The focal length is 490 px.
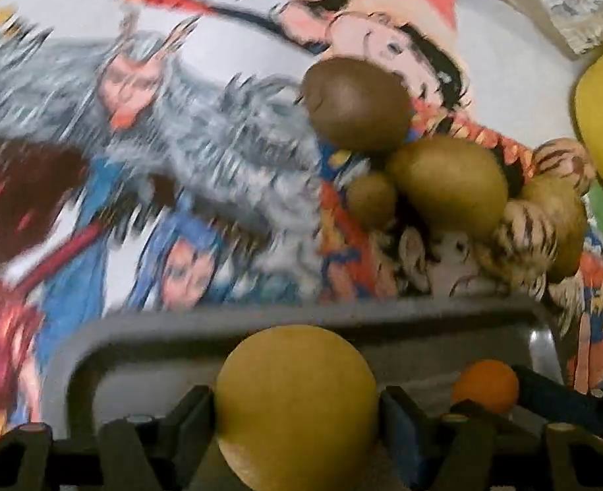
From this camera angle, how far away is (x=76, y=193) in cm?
19.4

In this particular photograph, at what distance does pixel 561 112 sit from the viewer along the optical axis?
0.423 metres

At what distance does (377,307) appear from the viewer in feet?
0.780

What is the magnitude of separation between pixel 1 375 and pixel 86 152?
0.104 m

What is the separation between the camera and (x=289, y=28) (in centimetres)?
29.4

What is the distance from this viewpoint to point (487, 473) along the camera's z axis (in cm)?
7.4

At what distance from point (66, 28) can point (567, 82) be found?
473 millimetres

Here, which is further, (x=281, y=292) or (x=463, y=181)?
(x=463, y=181)

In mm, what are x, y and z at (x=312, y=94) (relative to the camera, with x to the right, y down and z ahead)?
(6, -78, 245)

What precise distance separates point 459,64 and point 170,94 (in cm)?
24.5

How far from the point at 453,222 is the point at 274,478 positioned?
0.593ft

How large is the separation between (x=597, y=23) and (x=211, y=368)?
46.2cm

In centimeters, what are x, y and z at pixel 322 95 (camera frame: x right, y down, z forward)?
(1.1, -7.7, 24.1)

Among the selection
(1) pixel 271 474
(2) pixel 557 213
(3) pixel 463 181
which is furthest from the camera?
(2) pixel 557 213

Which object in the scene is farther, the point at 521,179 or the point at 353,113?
the point at 521,179

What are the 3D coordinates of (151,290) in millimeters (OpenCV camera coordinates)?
(-63, 18, 198)

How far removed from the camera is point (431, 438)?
0.103 metres

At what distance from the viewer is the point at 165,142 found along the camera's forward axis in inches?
8.91

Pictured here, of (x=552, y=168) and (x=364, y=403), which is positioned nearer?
(x=364, y=403)

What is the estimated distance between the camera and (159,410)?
18.8cm

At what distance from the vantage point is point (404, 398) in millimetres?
132

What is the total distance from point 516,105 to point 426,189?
20.2 cm

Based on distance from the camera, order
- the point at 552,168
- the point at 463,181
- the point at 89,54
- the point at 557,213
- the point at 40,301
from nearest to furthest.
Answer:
the point at 40,301 < the point at 89,54 < the point at 463,181 < the point at 557,213 < the point at 552,168
